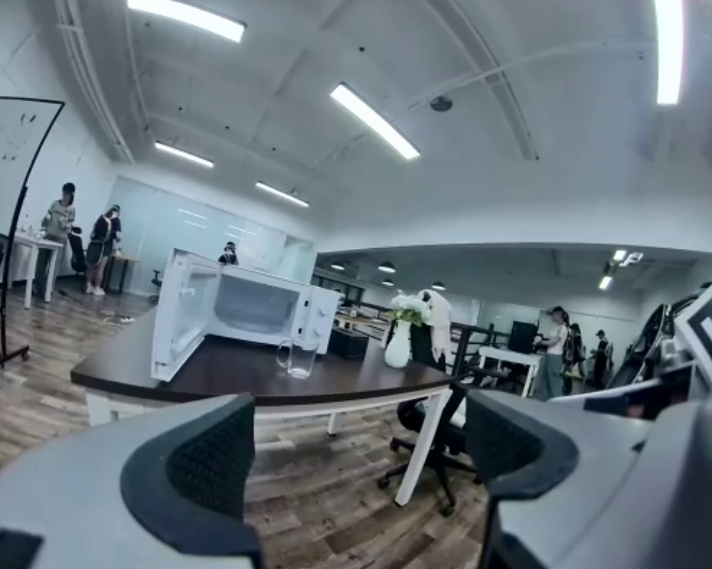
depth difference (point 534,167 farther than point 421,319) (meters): 1.352
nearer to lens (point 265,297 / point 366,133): point 265,297
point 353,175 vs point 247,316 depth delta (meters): 3.743
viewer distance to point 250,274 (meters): 0.707
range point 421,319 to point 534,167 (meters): 3.112
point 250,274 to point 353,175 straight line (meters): 4.487
